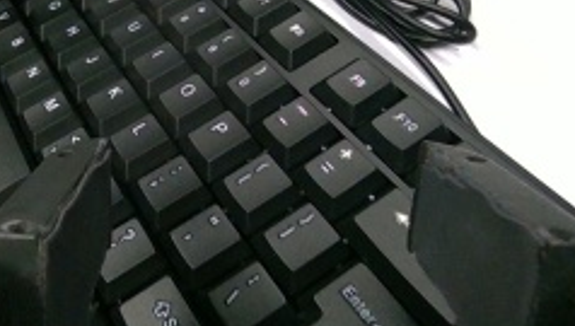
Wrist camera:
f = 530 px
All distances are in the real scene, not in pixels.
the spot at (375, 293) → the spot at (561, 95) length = 0.096 m
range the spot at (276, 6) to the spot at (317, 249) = 0.086 m
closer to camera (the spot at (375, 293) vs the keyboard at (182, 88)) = the spot at (375, 293)
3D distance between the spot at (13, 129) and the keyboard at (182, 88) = 0.056 m
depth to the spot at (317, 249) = 0.125 m
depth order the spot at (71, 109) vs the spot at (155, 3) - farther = the spot at (155, 3)
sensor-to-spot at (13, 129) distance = 0.156 m
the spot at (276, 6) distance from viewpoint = 0.172 m
